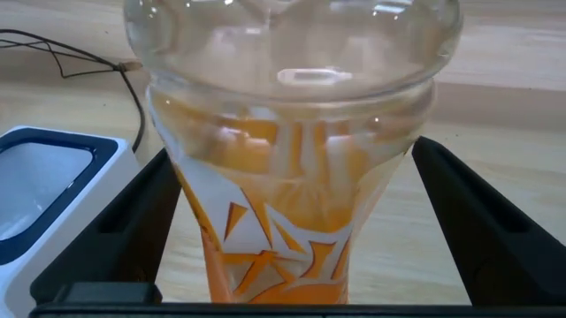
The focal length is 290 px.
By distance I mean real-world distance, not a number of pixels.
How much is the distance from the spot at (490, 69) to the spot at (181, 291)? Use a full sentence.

Between the spot at (490, 69) and the spot at (181, 291), the distance is 0.491 m.

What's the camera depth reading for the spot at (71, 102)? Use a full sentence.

The spot at (71, 102) has a depth from the camera of 0.395 m.

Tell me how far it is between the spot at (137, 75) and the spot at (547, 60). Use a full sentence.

The distance from the spot at (137, 75) to the spot at (547, 60) is 0.607 m.

